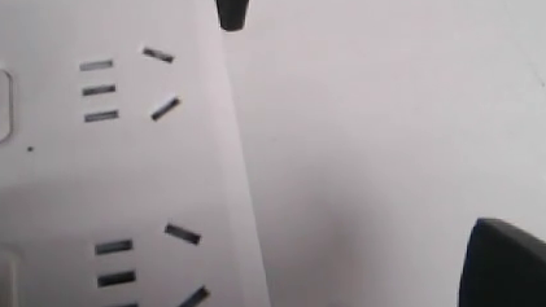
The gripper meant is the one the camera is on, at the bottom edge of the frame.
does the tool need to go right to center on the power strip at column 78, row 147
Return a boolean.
False
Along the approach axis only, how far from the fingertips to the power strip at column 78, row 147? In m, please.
Roughly 0.019 meters ahead of the tips.
